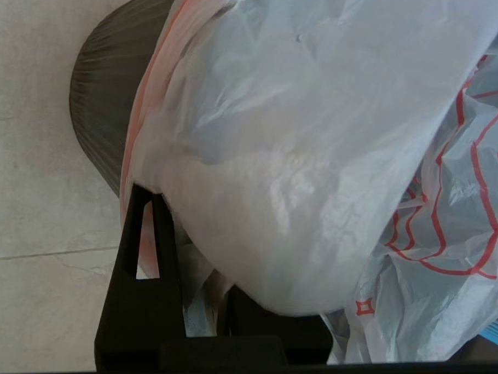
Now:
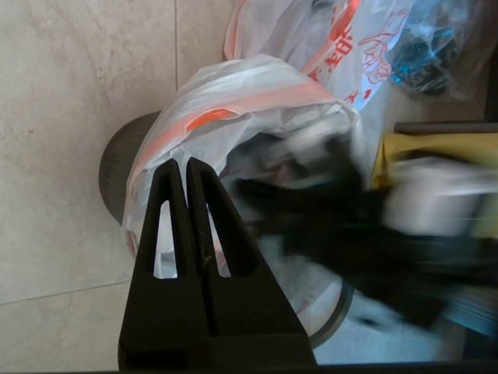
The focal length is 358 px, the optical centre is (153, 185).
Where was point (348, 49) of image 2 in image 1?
out of view
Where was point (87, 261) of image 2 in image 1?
[24, 215]
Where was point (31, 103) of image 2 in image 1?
out of view
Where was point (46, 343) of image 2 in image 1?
out of view
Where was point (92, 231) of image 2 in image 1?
[36, 169]
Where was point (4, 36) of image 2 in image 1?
out of view
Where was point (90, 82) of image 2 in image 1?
out of view
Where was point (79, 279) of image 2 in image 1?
[8, 241]
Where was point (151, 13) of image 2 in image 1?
out of view
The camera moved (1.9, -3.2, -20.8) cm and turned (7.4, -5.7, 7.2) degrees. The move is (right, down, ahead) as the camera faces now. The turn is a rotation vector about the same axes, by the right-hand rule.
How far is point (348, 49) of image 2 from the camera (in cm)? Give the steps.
Same point in image 1: out of view, so can't triangulate
Depth ≈ 39.3 cm
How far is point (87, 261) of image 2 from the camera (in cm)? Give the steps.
Same point in image 1: (24, 215)
Lens distortion: small
With the camera's turn undone = (24, 215) rotated by (-7.4, 5.7, -7.2) degrees = (68, 274)
Shift in x = 68 − 87 = -19 px
Pixels from centre = 68 − 153 = -85 px
Depth = (focal length × move right − pixels from centre × move ahead) / shift = (358 × 1.9 − (-85) × (-20.8)) / (-19) = (680.2 − 1768) / (-19) = -1087.8 / (-19) = 57.3 cm
